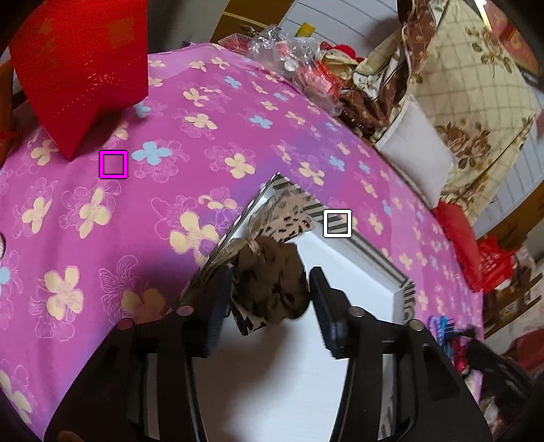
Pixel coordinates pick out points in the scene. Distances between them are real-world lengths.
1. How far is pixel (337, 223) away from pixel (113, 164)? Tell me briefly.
Roughly 23.0 cm.
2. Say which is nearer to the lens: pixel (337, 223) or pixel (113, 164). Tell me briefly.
Should be pixel (113, 164).
